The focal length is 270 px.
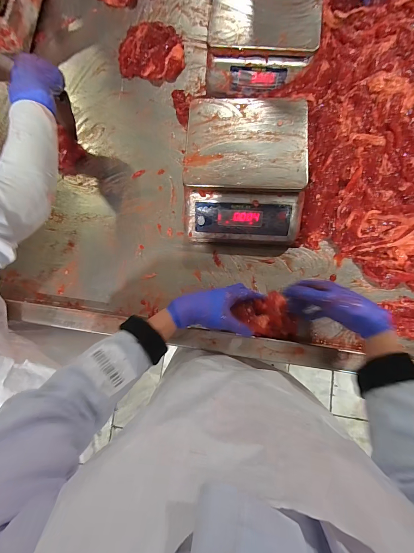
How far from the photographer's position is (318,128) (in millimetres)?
546

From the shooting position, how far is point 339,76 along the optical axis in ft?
1.843

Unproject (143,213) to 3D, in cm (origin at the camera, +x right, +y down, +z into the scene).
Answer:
(-14.1, -13.9, 60.3)

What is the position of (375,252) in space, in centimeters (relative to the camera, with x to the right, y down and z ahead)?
(32.8, -4.7, 53.2)

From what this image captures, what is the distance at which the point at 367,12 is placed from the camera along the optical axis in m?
0.628

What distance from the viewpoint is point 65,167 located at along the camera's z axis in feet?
2.076

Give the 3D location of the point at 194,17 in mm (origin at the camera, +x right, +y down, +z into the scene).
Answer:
(-33, -659, 695)

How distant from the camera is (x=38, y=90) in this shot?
1.490 feet

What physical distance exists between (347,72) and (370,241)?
34.6 centimetres

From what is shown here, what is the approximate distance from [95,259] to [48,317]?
0.490 ft

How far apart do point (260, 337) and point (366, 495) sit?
0.334 meters

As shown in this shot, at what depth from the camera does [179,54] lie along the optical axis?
0.663 meters

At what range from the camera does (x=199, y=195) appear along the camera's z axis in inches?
20.37

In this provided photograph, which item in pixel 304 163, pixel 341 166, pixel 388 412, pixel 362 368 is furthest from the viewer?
pixel 341 166

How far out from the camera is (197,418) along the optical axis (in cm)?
23.8

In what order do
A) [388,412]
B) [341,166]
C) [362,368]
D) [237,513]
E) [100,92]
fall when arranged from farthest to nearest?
1. [100,92]
2. [341,166]
3. [362,368]
4. [388,412]
5. [237,513]

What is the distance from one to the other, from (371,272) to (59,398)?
56.3 centimetres

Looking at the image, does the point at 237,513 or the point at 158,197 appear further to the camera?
the point at 158,197

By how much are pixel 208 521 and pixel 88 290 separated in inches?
21.02

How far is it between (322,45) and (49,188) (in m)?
0.663

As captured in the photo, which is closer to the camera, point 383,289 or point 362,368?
point 362,368

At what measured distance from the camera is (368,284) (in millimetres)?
540

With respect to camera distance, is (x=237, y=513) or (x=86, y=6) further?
(x=86, y=6)
